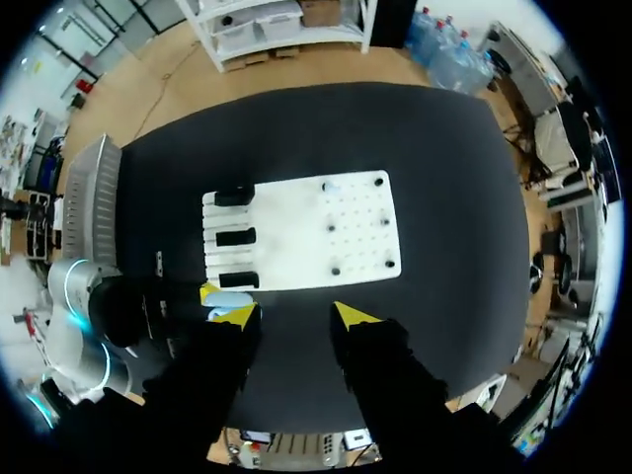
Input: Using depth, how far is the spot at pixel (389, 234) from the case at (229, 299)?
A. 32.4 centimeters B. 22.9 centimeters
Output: B
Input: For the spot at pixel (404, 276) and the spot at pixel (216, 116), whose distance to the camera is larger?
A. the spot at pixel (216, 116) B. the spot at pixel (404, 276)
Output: A
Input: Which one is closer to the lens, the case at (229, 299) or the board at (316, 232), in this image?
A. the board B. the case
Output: B
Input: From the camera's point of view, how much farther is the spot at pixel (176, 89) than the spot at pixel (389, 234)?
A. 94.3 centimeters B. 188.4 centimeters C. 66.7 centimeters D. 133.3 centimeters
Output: A
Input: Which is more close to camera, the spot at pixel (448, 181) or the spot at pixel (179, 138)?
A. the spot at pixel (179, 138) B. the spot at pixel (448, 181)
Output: B
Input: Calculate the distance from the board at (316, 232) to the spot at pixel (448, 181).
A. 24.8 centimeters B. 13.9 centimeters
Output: A
